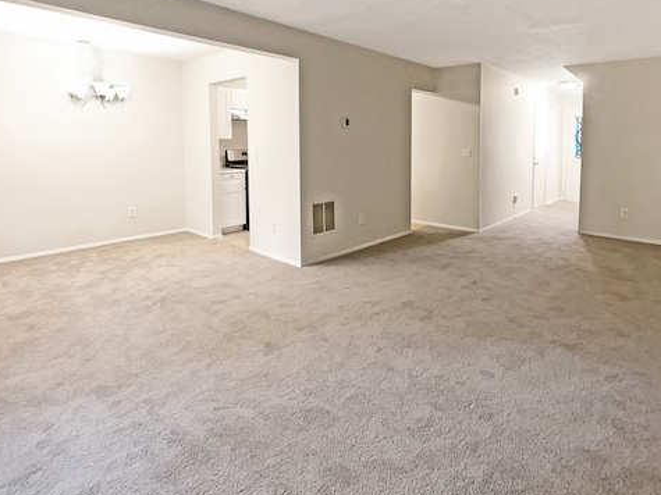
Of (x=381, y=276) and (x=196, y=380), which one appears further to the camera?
(x=381, y=276)

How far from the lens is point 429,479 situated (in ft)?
6.26

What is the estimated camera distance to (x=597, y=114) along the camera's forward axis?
645 centimetres

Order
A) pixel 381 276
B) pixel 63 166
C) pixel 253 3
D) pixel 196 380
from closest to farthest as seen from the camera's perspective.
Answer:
pixel 196 380
pixel 253 3
pixel 381 276
pixel 63 166

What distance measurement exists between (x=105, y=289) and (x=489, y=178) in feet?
17.9

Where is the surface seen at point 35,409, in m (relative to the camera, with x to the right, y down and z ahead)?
(-1.51, 0.83, 2.46)

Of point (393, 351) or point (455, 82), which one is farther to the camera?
point (455, 82)

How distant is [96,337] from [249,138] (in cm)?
309

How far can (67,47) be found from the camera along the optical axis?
5.64 meters

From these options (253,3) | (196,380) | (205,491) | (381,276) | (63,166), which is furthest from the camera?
(63,166)

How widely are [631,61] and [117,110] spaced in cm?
679

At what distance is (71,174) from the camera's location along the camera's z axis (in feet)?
19.4

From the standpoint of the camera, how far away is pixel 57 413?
2430 mm

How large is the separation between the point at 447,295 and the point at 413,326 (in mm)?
814

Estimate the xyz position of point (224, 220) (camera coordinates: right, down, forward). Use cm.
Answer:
(-153, -40, 687)

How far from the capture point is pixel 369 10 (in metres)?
4.04

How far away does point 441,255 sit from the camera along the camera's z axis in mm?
5636

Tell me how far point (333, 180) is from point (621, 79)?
4189 mm

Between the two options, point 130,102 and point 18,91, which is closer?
point 18,91

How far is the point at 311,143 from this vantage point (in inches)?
200

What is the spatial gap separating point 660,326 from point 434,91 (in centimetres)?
469

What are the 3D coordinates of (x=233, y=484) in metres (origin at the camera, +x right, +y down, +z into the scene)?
(-0.38, 0.94, 1.90)

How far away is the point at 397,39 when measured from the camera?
5123 mm
